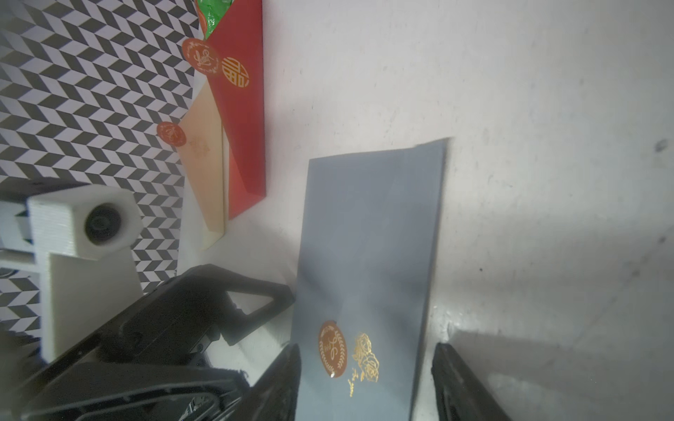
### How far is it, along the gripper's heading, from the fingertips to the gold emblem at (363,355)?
2.0 centimetres.

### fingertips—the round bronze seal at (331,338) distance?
5.5 centimetres.

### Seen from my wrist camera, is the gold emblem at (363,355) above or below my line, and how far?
2.9 centimetres down.

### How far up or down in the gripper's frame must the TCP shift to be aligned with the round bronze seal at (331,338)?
3.8 centimetres down.

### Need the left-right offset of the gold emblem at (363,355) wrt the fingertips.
0.5 centimetres right.

